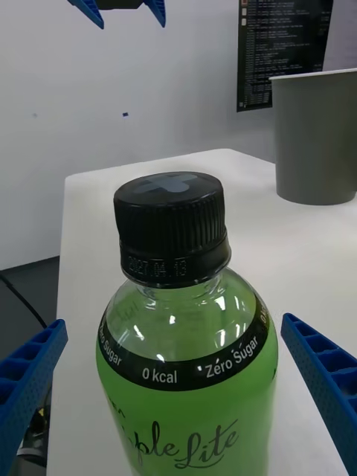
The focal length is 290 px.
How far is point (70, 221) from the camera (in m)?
0.612
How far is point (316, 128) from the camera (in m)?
0.493
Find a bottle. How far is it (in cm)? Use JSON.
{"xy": [186, 361], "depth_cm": 7.6}
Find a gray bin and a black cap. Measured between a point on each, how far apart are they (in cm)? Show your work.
Gray bin: pixel (315, 137), depth ≈ 50.2 cm
Black cap: pixel (169, 228), depth ≈ 6.9 cm
Gap in the image plane ≈ 30.0 cm
Depth gap = 50.2 - 6.9 = 43.3 cm
Total distance = √(gap in the image plane² + depth gap²) = √(30.0² + 43.3²) = 52.7 cm
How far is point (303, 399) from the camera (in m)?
0.230
